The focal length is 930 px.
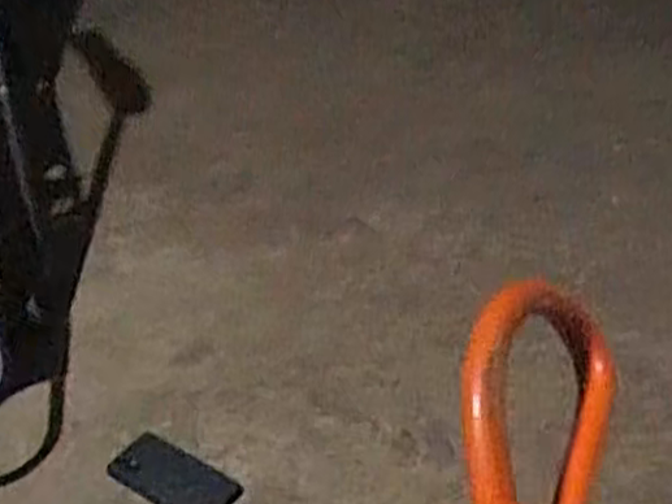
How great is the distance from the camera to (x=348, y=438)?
3.607 ft

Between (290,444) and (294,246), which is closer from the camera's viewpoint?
(290,444)

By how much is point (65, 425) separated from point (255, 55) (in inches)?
24.16

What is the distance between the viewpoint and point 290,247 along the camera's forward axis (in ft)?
4.195

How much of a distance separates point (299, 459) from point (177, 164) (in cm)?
60.1

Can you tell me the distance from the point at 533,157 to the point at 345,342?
0.353 metres

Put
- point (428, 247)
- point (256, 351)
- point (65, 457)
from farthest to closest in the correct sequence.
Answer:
point (428, 247)
point (256, 351)
point (65, 457)

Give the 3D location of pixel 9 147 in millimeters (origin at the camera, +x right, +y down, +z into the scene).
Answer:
(-400, -128, 1118)

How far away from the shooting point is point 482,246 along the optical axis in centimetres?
138.8

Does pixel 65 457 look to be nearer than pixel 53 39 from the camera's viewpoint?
Yes

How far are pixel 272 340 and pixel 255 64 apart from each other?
0.436 metres

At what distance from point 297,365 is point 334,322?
8.0 cm

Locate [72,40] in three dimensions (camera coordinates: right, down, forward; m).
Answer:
(-0.399, -0.320, 1.384)

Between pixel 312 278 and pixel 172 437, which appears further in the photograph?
pixel 312 278

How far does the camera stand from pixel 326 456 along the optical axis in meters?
1.073

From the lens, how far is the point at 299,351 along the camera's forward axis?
120.0cm

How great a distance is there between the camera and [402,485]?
104.7 cm

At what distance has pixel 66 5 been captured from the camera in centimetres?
135.4

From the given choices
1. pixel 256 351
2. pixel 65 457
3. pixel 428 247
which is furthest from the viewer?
pixel 428 247

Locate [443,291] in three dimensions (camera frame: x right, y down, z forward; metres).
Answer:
(0.155, 0.057, 1.338)

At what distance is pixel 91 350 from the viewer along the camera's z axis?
118.8 centimetres

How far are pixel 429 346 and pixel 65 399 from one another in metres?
0.474

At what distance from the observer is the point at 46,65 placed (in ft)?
4.652
